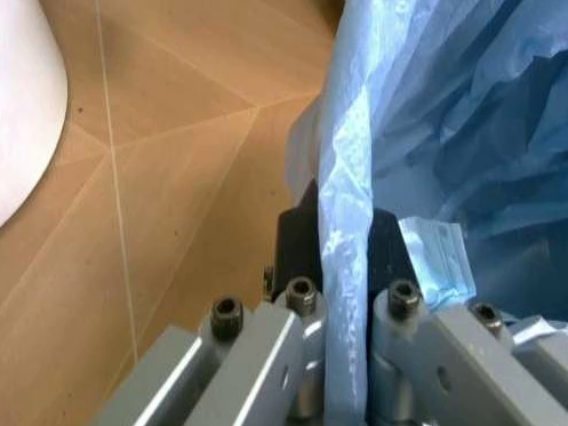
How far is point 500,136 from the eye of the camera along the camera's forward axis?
0.680 ft

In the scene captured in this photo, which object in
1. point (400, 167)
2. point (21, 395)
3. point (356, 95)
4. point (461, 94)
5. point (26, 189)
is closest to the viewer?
point (356, 95)

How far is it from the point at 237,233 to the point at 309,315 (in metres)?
0.369

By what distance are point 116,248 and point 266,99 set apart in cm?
24.1

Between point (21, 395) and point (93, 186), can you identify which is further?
point (93, 186)

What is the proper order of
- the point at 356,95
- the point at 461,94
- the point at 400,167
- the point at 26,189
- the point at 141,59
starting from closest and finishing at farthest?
the point at 356,95
the point at 461,94
the point at 400,167
the point at 26,189
the point at 141,59

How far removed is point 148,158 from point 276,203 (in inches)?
6.64

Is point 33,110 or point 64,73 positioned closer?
point 33,110

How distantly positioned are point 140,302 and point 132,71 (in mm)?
246

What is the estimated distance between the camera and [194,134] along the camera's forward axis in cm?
49.4

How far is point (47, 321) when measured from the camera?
0.407m

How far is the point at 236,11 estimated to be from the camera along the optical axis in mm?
565

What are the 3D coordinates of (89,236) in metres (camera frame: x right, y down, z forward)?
(-0.225, 0.021, 0.439)

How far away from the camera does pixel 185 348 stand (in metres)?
0.078

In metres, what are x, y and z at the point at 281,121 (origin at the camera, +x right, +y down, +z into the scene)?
(-0.003, -0.094, 0.508)

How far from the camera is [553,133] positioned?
0.619ft

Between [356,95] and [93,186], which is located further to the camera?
[93,186]

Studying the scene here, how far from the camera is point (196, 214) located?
18.03 inches

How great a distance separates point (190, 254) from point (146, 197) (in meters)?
0.079

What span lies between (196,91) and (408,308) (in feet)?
1.563

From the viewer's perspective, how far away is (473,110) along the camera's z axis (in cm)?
20.0

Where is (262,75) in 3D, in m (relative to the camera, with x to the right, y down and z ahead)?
(-0.031, -0.148, 0.531)

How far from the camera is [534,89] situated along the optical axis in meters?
0.185
